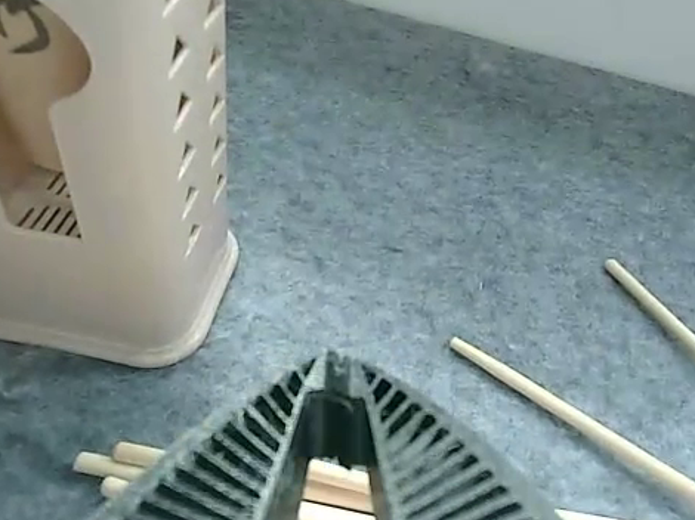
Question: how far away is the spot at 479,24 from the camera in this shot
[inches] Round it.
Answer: 17

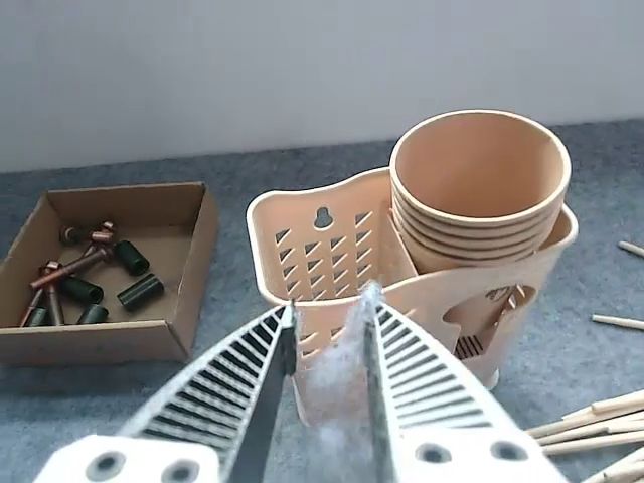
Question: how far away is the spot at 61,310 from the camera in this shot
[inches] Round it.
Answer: 15

